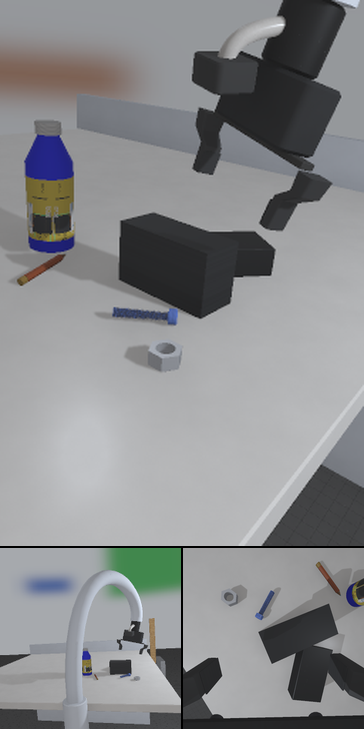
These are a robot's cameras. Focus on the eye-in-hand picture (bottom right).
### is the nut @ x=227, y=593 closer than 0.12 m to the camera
nope

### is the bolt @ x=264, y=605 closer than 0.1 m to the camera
nope

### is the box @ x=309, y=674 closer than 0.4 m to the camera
yep

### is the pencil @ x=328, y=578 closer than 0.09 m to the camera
nope

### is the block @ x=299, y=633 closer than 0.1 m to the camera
nope

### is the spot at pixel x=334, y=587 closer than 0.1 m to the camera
nope

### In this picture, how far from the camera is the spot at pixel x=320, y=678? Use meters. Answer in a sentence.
The estimated depth of the spot at pixel x=320, y=678 from the camera is 0.194 m.

